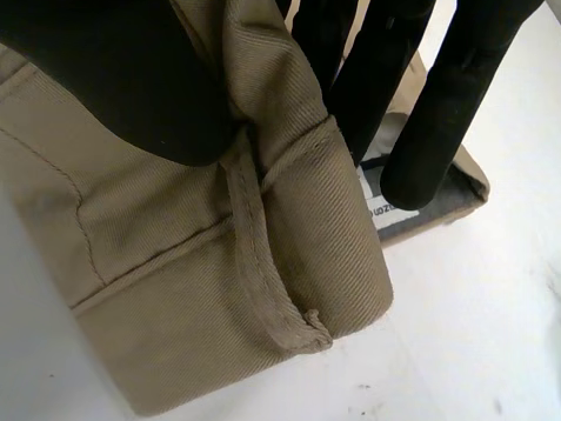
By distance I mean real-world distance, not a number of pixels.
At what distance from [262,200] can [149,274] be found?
1.85 inches

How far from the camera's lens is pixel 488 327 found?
27.2cm

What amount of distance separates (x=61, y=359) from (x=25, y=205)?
50mm

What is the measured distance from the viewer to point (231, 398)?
0.170 meters

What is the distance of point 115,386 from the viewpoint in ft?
0.490

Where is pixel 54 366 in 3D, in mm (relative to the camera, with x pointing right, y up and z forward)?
(-69, -48, 141)

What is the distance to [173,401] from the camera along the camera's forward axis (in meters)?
0.143

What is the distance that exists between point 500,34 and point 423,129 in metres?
0.029

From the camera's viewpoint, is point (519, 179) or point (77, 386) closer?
point (77, 386)

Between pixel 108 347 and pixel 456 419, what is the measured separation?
0.176m

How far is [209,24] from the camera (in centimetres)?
9.7

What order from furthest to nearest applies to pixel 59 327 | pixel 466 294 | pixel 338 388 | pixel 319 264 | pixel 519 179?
pixel 519 179 → pixel 466 294 → pixel 338 388 → pixel 59 327 → pixel 319 264

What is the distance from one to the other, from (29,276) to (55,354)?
2.6 centimetres

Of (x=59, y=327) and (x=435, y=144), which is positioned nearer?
(x=435, y=144)

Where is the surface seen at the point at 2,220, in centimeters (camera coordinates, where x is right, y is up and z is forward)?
(-9.0, -0.3, 14.7)

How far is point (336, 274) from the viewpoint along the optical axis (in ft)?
0.316

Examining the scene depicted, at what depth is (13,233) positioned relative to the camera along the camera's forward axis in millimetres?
147

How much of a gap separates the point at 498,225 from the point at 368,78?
0.753 ft

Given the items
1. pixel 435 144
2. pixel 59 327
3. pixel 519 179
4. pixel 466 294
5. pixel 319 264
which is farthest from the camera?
pixel 519 179

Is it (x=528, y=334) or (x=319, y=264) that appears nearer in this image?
(x=319, y=264)

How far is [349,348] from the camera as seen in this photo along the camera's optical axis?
20.9cm

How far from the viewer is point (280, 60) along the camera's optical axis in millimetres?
92

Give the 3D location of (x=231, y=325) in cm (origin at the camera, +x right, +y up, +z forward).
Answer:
(-1.3, -3.1, 12.7)
